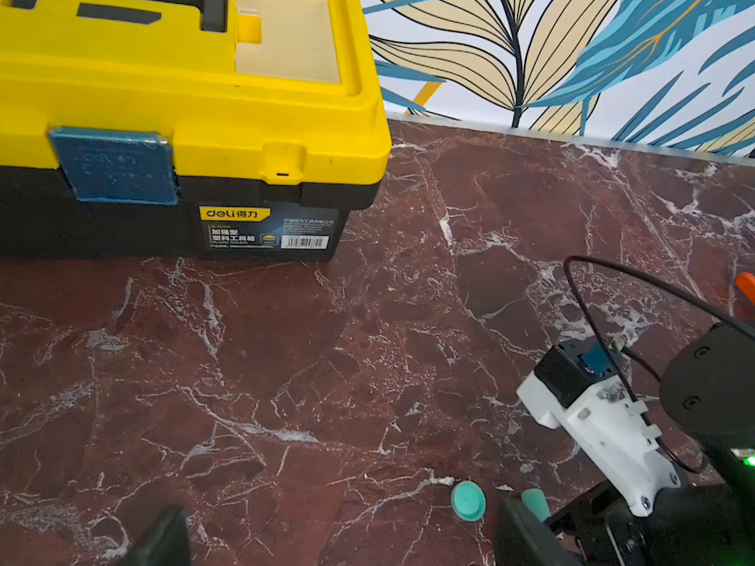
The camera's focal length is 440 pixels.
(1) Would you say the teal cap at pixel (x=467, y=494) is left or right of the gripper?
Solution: For the teal cap at pixel (x=467, y=494), it's right.
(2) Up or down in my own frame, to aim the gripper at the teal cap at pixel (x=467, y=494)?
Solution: It's down in the gripper's frame.
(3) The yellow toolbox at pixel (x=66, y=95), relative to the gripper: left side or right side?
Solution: left
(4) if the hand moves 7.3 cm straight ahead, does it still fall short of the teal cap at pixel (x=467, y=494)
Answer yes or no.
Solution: Yes.
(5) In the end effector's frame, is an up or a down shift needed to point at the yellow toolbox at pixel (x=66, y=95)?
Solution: Move up.
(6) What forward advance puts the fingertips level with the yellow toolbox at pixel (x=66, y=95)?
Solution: 20.1 cm more.
